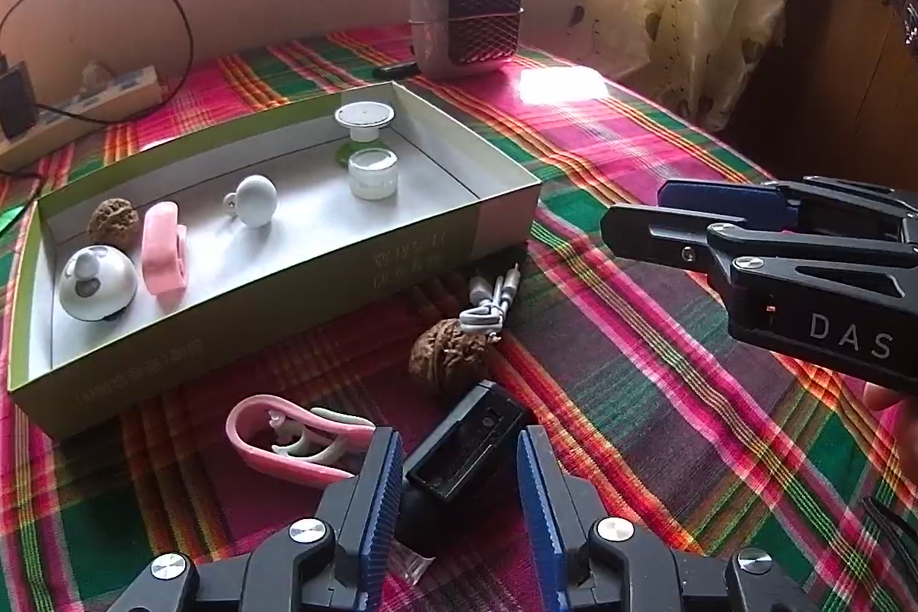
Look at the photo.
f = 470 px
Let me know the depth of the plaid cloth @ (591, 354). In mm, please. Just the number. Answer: 191
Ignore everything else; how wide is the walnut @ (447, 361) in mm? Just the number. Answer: 26
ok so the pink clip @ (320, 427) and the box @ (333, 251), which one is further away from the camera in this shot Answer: box
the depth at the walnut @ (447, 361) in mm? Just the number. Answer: 155
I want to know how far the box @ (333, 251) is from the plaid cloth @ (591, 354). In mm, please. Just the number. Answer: 111
